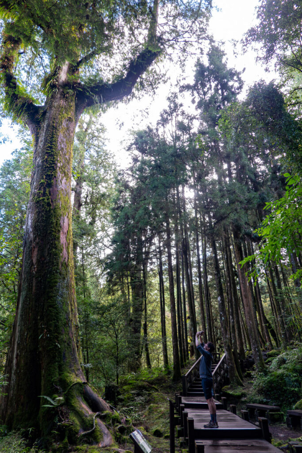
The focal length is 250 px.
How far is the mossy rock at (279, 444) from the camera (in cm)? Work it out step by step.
Opposite edges: (271, 442), (288, 447)
True size ≈ 40.8 cm
Size in the image = sqrt((288 - 271)^2 + (447 - 442)^2) = 18 px
Depth = focal length * true size / size in the image = 250 * 40.8 / 18 = 566.7 cm
